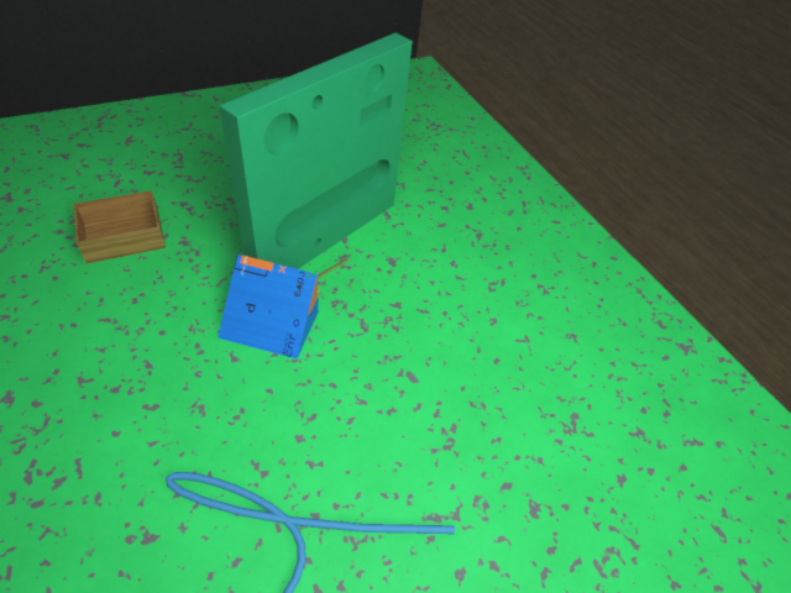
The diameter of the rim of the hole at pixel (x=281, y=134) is 4.0cm.
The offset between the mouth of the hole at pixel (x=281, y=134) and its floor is 1.1cm.
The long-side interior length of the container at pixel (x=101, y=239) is 8.0cm.
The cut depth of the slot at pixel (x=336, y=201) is 1.8cm.
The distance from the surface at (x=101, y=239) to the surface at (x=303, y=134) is 26.3cm.
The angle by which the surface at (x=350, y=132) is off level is 90°.
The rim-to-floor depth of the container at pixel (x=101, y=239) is 2.9cm.
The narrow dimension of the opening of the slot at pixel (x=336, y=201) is 4.6cm.
